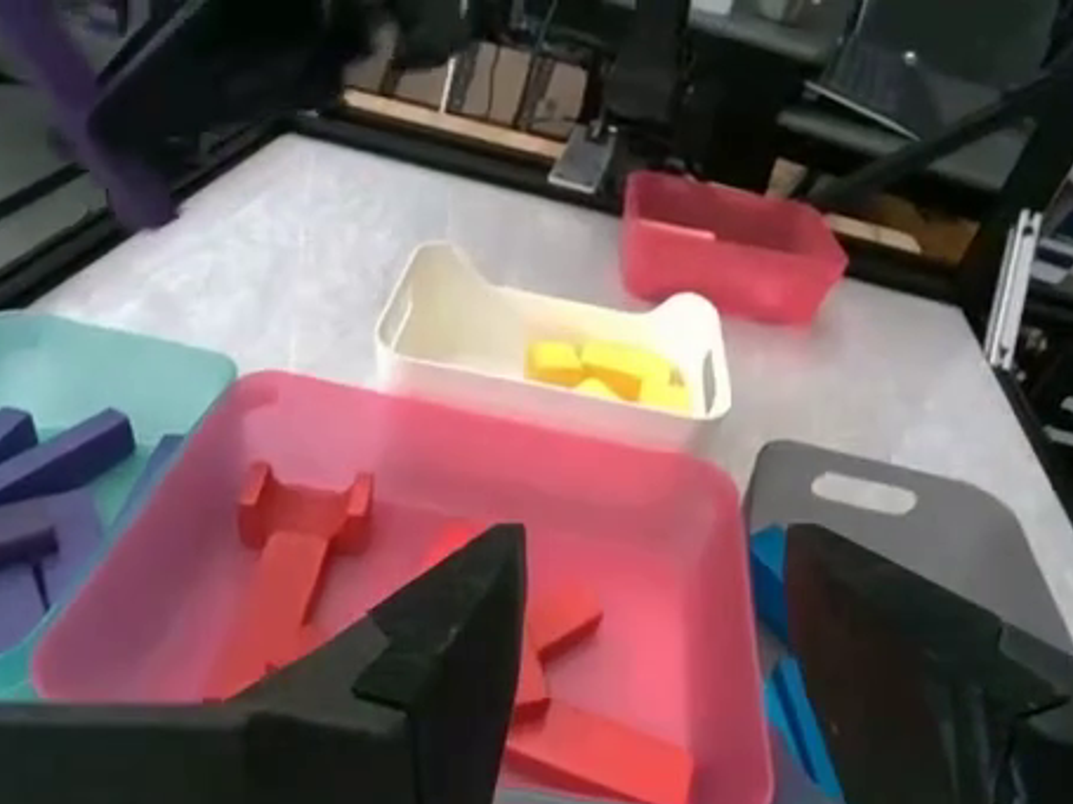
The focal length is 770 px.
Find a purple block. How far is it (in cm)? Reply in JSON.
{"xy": [3, 437], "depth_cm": 36.5}
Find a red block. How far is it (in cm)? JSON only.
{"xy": [574, 746], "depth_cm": 31.5}
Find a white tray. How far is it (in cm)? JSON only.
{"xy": [458, 326], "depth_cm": 53.0}
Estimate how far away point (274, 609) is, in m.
0.34
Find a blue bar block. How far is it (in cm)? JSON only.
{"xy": [767, 543], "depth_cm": 41.6}
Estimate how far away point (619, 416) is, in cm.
40.3
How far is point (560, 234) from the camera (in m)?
0.73
